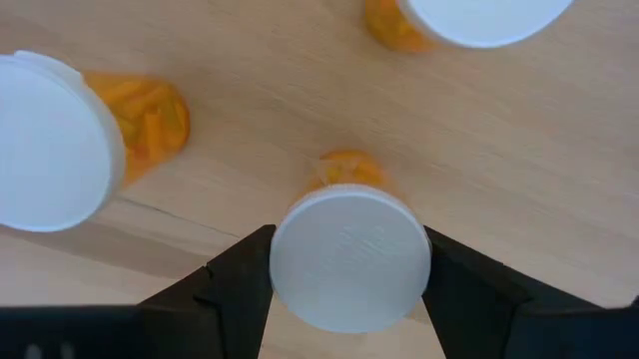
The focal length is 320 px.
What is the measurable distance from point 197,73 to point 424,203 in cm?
12.2

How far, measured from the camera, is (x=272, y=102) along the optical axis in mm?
144

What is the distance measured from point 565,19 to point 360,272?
140 millimetres

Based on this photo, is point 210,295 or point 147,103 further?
point 147,103

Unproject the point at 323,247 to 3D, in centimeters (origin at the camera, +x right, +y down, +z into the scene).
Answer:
(0.2, 1.8, 8.8)

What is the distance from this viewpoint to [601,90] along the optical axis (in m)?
0.14

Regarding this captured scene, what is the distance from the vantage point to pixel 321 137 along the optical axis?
0.15 m

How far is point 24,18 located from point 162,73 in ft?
0.19

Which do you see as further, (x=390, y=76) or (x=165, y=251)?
(x=165, y=251)

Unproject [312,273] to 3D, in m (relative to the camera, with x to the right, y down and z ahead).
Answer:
(-0.002, 0.026, 0.090)

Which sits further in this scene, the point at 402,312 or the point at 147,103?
the point at 147,103

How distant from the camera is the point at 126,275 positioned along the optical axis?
220mm

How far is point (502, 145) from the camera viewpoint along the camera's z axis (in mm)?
150

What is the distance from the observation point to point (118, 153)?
3.36 inches

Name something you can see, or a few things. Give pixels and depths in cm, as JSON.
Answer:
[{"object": "medicine bottle", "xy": [348, 256], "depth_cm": 8.8}]

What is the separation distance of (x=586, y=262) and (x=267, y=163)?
174mm

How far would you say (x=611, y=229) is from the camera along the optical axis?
0.16 metres

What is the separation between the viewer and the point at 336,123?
0.481ft
